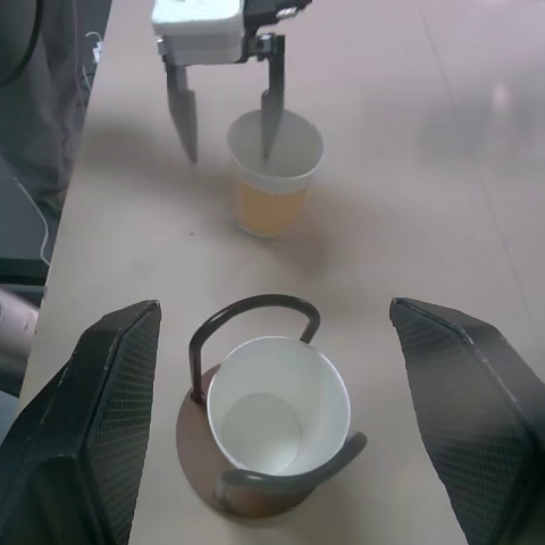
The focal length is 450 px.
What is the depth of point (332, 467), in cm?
19.8
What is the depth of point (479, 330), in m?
0.076
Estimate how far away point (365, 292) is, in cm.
36.9
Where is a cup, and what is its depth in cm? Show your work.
Position in the image: (270, 187)
Edges: (235, 176), (315, 169)
Apparent size = √((315 - 235)² + (176 - 169)²) = 80 px
Real size ≈ 5.9 cm
Distance from the camera = focal length · real size / apparent size = 450 · 5.9 / 80 = 33.2 cm
